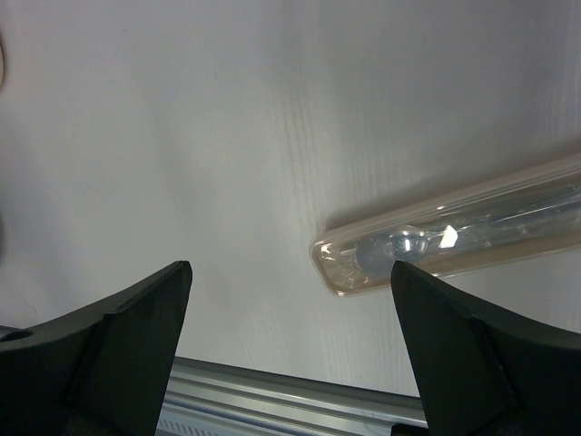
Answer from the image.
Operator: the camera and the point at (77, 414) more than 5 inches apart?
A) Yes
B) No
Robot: B
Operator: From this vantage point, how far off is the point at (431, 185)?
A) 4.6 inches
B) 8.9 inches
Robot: B
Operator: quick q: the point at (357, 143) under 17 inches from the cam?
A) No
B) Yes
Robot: B
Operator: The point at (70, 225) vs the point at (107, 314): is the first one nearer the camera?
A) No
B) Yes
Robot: A
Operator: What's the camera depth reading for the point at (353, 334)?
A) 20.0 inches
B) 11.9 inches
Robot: B
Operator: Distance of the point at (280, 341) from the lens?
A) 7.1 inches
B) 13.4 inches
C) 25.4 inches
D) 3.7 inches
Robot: B
